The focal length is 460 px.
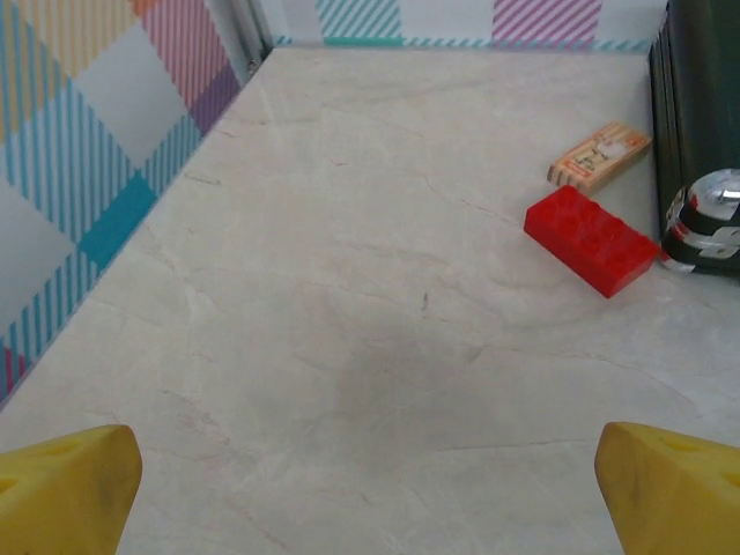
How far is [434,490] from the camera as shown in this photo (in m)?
0.202

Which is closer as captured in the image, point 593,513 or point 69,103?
point 593,513

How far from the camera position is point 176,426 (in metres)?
0.240

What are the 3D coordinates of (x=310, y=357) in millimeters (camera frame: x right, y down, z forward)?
(-29, 43, 250)

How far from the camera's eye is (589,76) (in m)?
0.350

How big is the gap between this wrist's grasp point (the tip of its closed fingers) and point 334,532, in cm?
13.1

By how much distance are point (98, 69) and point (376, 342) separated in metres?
0.307

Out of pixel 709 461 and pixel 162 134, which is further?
pixel 162 134

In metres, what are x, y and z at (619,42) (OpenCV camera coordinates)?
(0.219, -0.203, 0.384)

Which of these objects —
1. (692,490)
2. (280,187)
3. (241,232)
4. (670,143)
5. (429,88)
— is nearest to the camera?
(692,490)

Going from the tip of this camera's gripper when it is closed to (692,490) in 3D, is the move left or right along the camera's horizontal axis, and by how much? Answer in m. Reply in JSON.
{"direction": "right", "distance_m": 0.049}

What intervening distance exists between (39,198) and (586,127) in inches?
15.48

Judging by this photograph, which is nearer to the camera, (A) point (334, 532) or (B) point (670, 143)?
(A) point (334, 532)

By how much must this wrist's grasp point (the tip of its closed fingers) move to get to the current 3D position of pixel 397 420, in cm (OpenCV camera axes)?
(1.6, 3.4, 13.0)

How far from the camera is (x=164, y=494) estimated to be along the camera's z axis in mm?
220

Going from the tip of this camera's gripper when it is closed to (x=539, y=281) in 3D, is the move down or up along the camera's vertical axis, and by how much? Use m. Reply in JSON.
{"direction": "up", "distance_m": 0.034}

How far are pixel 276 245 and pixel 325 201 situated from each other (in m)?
0.047

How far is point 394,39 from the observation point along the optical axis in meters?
0.451

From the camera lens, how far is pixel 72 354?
0.911 ft

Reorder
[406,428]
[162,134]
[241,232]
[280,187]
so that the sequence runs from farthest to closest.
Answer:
[162,134], [280,187], [241,232], [406,428]

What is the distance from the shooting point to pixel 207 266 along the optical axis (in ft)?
0.988

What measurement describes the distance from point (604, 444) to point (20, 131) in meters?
0.375

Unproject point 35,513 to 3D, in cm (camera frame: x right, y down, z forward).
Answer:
(-4.8, 3.5, 6.6)

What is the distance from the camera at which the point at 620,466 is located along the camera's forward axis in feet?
0.282

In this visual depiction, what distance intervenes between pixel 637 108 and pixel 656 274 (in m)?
0.148

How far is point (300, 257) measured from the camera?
0.293 m
